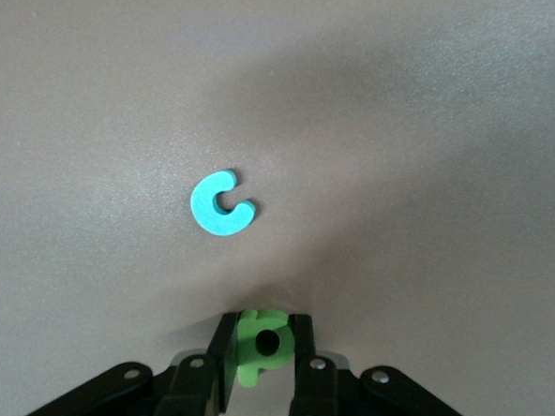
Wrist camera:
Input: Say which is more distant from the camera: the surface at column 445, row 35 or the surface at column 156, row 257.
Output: surface at column 156, row 257
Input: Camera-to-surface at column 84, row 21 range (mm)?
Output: 141
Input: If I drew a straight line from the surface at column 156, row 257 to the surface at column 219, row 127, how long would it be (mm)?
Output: 61
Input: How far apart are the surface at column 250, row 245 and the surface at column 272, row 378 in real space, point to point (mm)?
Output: 62
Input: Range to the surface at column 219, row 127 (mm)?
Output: 145
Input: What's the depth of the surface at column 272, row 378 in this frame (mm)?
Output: 163
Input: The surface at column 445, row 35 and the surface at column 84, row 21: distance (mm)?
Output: 138
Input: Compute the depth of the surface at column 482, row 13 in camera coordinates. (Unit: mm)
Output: 133
